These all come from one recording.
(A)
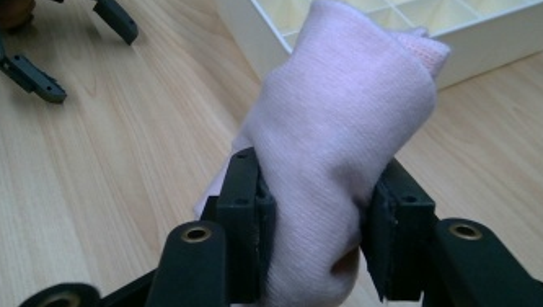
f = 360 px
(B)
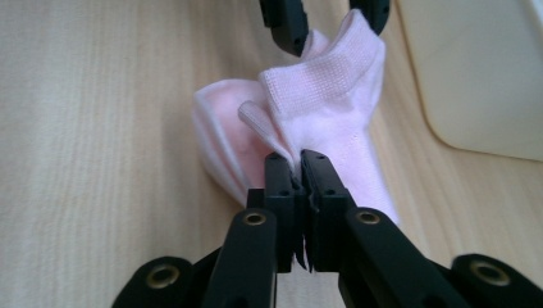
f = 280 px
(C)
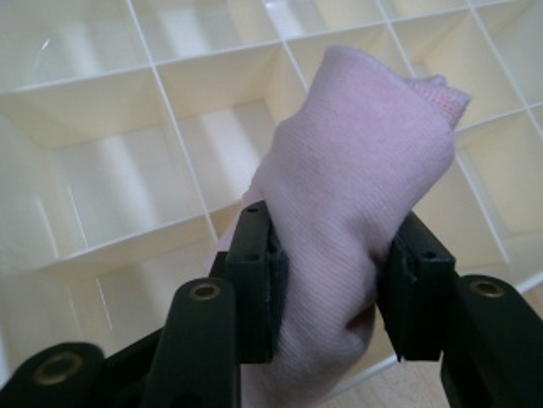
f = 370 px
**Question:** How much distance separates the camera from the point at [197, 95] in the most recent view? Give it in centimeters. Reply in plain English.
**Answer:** Its depth is about 17.8 cm.

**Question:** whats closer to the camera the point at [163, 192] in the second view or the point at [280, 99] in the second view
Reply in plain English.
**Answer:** The point at [280, 99] in the second view is closer.

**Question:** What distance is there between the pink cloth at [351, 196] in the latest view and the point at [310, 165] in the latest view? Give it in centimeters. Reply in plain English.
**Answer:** Just about 1.1 cm.

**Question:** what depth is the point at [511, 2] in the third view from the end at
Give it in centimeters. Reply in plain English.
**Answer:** Around 30.0 cm.

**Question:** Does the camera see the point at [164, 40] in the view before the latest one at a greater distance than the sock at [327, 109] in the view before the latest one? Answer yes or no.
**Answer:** yes

